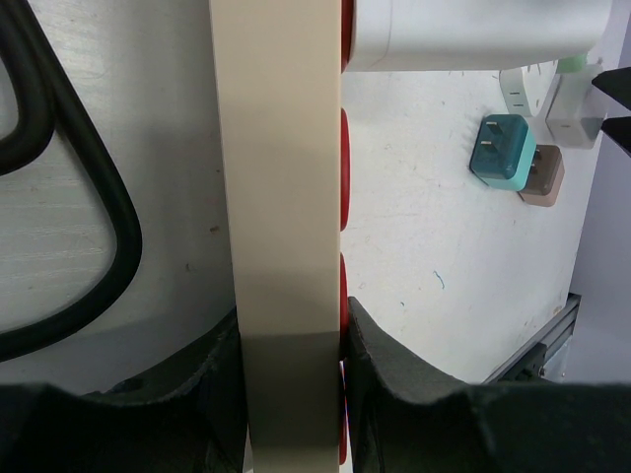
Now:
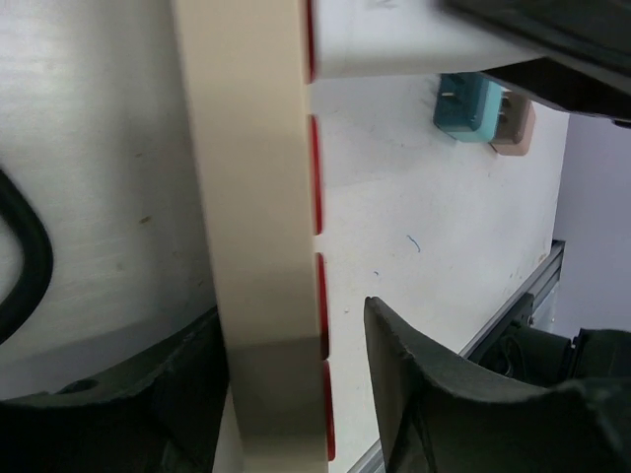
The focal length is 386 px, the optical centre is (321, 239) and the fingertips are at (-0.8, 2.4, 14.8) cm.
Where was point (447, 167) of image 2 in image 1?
[476, 210]
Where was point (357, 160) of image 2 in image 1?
[398, 194]
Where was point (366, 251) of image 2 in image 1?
[395, 282]
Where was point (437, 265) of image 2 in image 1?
[458, 304]
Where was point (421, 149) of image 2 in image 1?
[455, 191]
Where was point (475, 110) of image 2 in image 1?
[510, 159]
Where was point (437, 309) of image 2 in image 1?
[452, 348]
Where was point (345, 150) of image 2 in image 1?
[389, 184]
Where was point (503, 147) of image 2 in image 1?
[530, 197]
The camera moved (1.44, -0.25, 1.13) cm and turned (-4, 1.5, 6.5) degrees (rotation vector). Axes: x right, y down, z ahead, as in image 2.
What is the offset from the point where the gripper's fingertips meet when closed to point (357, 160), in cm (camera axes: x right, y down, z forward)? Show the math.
Same point in image 1: (398, 194)
Lens distortion: small
With the camera's turn undone = (398, 194) rotated by (4, -1.5, -6.5) degrees = (381, 159)
Shift in x = 381 − 357 = 24 px
Pixels from centre = 381 − 321 = 60 px
Depth = (focal length × move right − pixels from centre × move ahead) ÷ shift = (386 × 1.44 − 60 × 1.13) ÷ 24 = (555.84 − 67.8) ÷ 24 = 488.04 ÷ 24 = 20.3 cm
Right of the camera = (x − centre x) × depth ÷ focal length = (357 − 321) × 20.3 ÷ 386 = 1.9 cm
Down from the camera = (y − centre y) × depth ÷ focal length = (160 − 239) × 20.3 ÷ 386 = -4.2 cm
Offset = (right, down, depth) − fingertips = (1.9, -4.2, 20.3) − (-0.8, 2.4, 14.8) = (2.7, -6.6, 5.5) cm
Would closing now pinch that exact spot? no
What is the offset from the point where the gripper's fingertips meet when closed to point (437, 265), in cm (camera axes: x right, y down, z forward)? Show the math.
Same point in image 1: (458, 304)
Lens distortion: small, but the shift is too small to rely on once the turn is undone
Depth by eye ≈ 29.0 cm
Right of the camera = (x − centre x) × depth ÷ focal length = (437 − 321) × 29.0 ÷ 386 = 8.7 cm
Down from the camera = (y − centre y) × depth ÷ focal length = (265 − 239) × 29.0 ÷ 386 = 2.0 cm
Offset = (right, down, depth) − fingertips = (8.7, 2.0, 29.0) − (-0.8, 2.4, 14.8) = (9.5, -0.4, 14.2) cm
Would closing now pinch that exact spot? no
